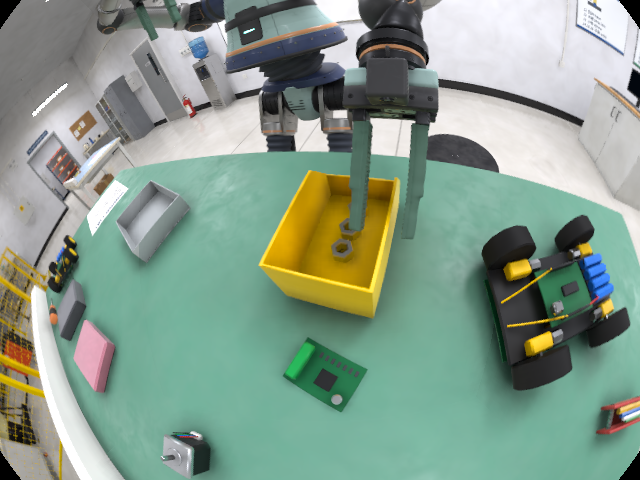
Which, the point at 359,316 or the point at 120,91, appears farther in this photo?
the point at 120,91

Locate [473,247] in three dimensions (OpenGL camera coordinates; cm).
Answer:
(18.5, -0.9, -23.6)

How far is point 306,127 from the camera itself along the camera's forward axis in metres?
2.082

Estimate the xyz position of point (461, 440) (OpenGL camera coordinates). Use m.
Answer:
(0.132, -0.187, -0.128)

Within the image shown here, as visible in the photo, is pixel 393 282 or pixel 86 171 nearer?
pixel 393 282

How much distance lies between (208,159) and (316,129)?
175.0 centimetres

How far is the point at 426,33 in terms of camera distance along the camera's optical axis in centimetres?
170.1

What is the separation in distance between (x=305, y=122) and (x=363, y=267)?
89.56 inches

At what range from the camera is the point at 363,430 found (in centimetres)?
16.0

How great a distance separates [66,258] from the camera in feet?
1.370

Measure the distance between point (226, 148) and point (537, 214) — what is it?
2.604 meters

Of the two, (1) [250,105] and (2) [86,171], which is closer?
(2) [86,171]

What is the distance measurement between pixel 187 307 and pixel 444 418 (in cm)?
33.4

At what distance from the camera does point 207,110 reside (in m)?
3.551

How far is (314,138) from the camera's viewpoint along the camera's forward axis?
192.1cm

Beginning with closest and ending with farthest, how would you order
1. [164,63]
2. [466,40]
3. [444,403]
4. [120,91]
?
[444,403], [466,40], [164,63], [120,91]

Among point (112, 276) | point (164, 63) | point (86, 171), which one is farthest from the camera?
point (164, 63)

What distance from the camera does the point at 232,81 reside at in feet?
10.075

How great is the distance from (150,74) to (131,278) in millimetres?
5394

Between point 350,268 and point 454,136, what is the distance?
80.3 cm

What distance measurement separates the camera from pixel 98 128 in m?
4.311

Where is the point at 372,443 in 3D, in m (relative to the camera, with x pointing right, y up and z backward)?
(0.048, -0.187, -0.150)

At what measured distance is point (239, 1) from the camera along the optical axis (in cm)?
33.1
